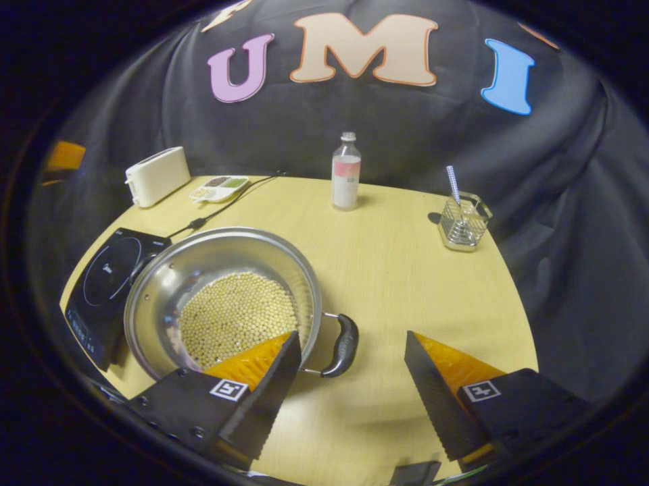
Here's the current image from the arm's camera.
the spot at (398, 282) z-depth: 33.1 cm
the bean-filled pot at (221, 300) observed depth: 28.9 cm
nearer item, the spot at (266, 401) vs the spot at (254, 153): The spot at (266, 401)
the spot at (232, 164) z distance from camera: 70.0 cm
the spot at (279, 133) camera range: 58.2 cm
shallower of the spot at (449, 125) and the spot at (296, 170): The spot at (449, 125)
